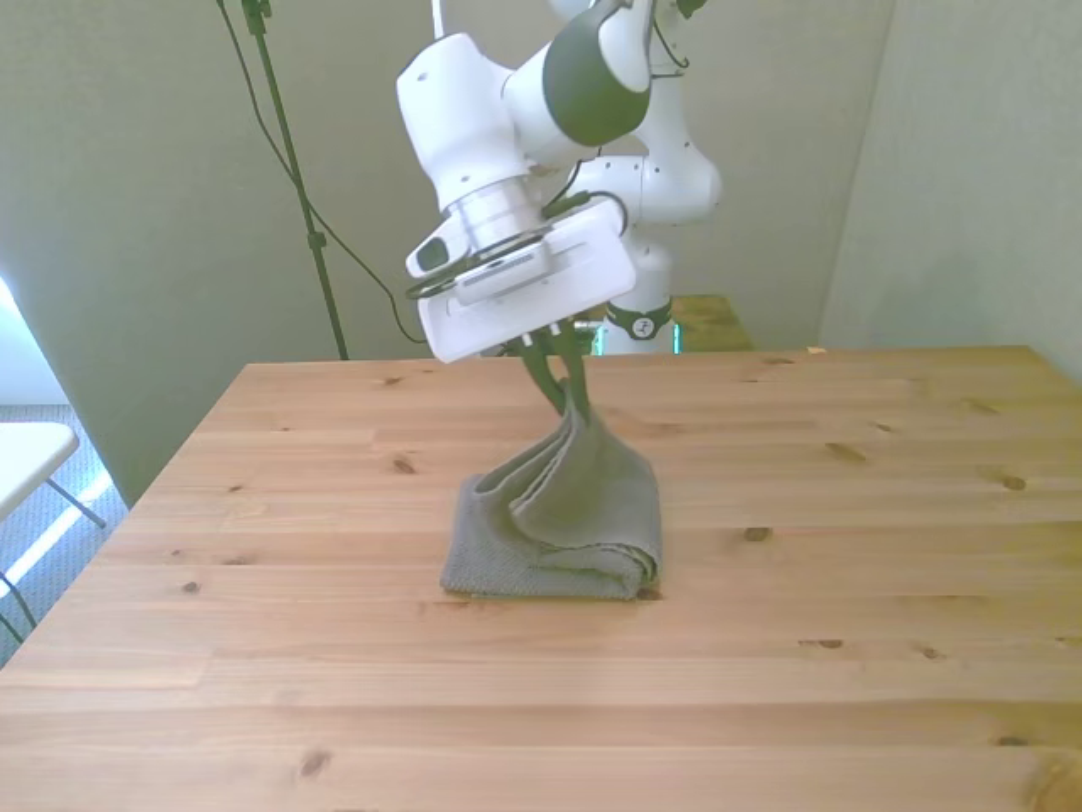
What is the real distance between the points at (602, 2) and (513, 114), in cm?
11.3
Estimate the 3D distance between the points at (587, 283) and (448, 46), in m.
0.221
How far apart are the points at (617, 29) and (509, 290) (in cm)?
22.6
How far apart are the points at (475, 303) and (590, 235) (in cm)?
11.8
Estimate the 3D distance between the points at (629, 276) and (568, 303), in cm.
5.7
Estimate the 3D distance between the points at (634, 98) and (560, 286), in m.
0.162
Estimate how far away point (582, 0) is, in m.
0.690
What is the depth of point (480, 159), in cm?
55.1
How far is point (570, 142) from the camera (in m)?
0.580
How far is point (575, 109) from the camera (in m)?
0.541
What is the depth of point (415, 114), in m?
0.552
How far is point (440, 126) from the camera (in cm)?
54.4
